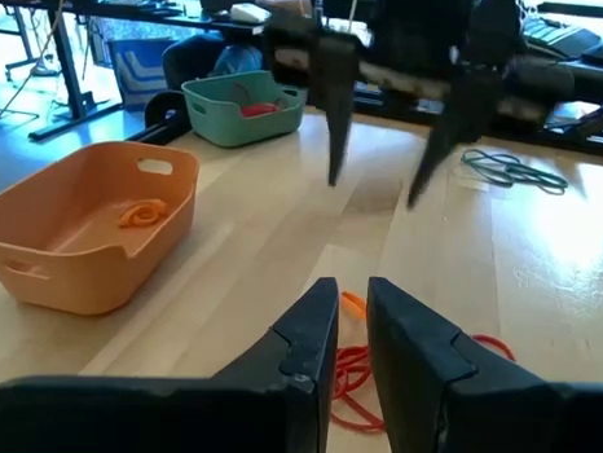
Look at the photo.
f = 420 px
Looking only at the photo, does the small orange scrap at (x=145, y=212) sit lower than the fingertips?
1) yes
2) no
2) no
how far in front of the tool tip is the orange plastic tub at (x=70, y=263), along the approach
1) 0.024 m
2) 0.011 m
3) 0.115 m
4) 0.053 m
3) 0.115 m
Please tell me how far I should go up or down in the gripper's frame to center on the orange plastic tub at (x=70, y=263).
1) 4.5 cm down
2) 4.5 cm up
1) 4.5 cm down
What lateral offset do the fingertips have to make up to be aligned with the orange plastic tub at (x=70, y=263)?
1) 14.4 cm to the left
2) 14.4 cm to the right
1) 14.4 cm to the left
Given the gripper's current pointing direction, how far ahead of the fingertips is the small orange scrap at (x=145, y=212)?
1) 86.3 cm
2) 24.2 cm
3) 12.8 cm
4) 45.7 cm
2) 24.2 cm
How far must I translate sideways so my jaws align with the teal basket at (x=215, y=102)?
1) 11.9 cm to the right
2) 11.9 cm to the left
2) 11.9 cm to the left
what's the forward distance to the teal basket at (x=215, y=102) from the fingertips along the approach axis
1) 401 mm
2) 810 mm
1) 401 mm
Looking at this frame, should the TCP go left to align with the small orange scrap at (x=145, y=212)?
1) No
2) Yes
2) Yes
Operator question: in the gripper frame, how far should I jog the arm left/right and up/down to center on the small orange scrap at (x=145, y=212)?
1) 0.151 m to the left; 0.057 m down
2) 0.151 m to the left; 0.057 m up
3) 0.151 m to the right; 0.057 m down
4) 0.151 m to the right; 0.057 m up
1) 0.151 m to the left; 0.057 m down
